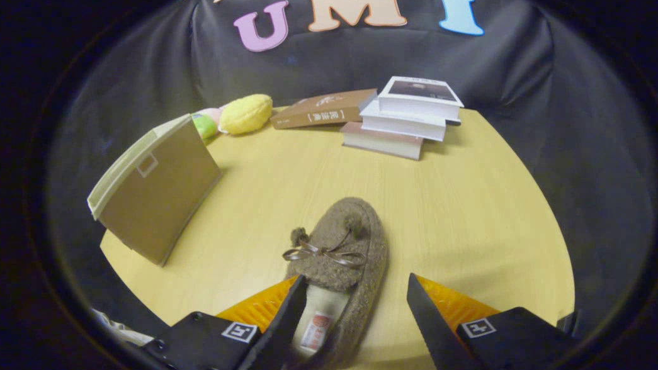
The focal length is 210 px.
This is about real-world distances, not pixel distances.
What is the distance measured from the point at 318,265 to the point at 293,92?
907mm

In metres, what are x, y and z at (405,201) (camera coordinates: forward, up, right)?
(0.300, -0.027, 0.117)

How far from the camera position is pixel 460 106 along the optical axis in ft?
1.02

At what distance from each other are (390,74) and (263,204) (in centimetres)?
70.9

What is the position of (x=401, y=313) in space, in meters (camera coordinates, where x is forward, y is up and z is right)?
(0.175, -0.161, 0.075)

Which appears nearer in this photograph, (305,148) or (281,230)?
(281,230)

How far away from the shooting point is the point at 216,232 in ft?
1.06

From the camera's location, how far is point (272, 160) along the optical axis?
45.4 centimetres

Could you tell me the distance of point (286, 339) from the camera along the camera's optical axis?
82mm

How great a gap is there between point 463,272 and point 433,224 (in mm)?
91

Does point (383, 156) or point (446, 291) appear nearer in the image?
point (446, 291)

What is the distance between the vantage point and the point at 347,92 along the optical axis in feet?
1.88

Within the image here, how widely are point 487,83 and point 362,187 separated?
2.265ft

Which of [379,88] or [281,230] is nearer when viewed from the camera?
[281,230]

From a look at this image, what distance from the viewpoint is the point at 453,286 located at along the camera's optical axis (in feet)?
0.60

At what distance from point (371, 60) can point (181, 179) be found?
759mm

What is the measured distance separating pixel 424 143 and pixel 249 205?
37.5 centimetres

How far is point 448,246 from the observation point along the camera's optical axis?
0.23 m

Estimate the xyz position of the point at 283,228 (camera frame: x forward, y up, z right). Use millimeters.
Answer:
(307, -75, -71)

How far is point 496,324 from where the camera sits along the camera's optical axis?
0.148 ft

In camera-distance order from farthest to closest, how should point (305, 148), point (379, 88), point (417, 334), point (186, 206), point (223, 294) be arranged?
point (379, 88), point (305, 148), point (186, 206), point (223, 294), point (417, 334)

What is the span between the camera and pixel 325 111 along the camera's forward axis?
1.537 ft

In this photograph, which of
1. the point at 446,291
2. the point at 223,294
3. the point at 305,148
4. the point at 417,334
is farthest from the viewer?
the point at 305,148
